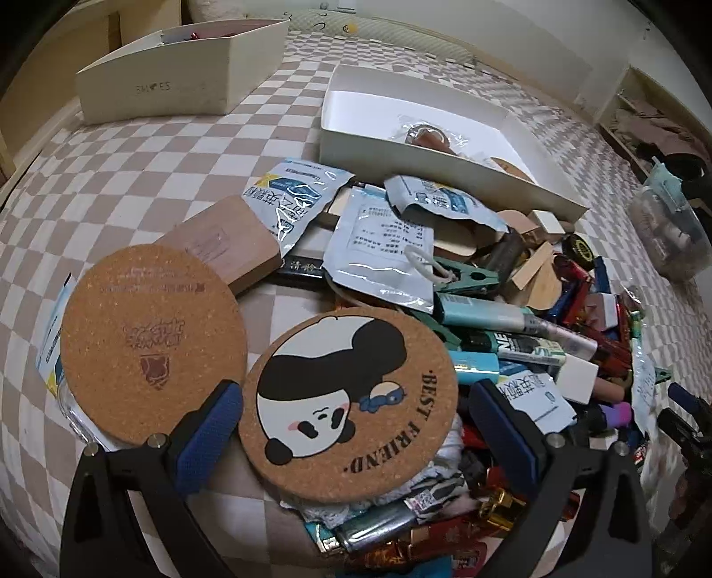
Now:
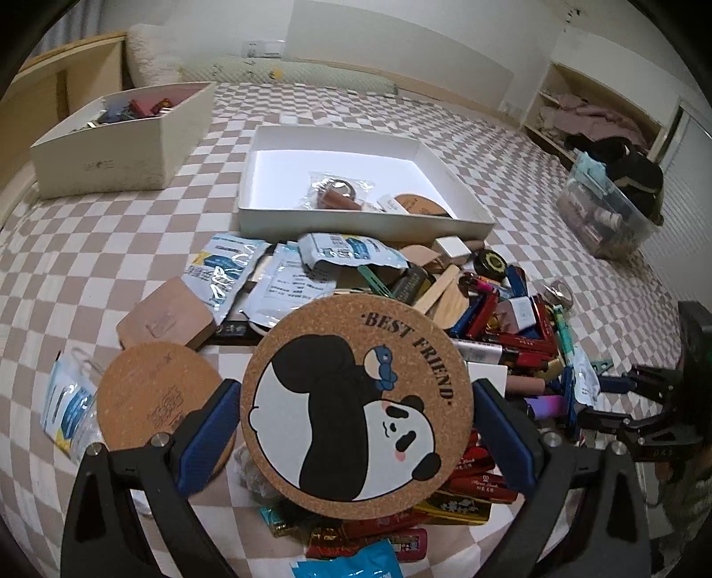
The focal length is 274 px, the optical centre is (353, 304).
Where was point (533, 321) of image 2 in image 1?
[615, 322]
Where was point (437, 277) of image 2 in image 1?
[532, 252]
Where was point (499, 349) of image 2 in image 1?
[595, 345]
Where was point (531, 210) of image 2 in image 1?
[607, 208]
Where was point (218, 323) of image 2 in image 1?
[282, 256]
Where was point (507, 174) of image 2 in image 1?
[585, 166]
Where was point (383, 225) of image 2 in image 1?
[482, 180]
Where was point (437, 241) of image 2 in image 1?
[534, 212]
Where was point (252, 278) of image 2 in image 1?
[329, 209]
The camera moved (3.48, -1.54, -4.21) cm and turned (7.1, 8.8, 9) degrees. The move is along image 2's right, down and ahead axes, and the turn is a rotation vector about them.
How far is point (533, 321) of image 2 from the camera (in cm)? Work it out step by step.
Same point in image 1: (615, 322)
Lens distortion: too large to triangulate
Estimated depth ≈ 25.8 cm
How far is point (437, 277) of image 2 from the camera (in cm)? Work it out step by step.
Same point in image 1: (532, 252)
Lens distortion: too large to triangulate
Estimated depth ≈ 29.2 cm
